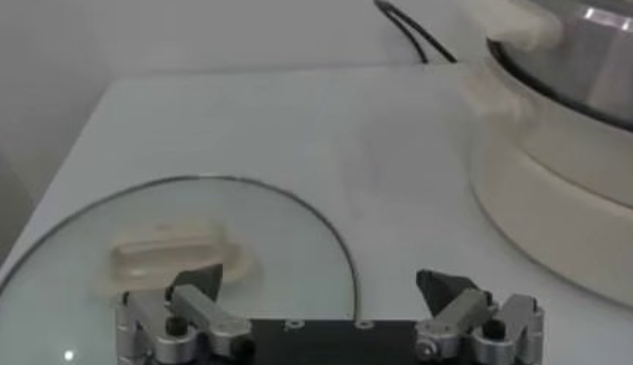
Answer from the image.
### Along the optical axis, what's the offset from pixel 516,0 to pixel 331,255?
About 0.076 m

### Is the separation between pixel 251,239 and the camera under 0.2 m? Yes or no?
No

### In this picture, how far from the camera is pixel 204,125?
About 0.575 m

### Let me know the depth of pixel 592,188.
About 0.346 m

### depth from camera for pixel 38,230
About 0.421 m

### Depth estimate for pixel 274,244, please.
About 0.421 m

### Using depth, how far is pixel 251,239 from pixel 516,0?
About 0.279 m

